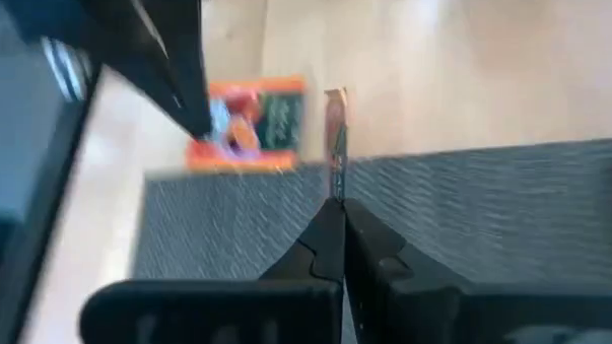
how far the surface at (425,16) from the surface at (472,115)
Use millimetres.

80 millimetres

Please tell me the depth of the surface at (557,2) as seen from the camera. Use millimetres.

198 millimetres

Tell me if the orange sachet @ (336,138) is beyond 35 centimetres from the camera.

no

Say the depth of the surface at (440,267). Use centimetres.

6.6 centimetres

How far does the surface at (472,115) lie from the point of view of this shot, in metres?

0.187 metres

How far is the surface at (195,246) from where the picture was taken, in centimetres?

19.9 centimetres

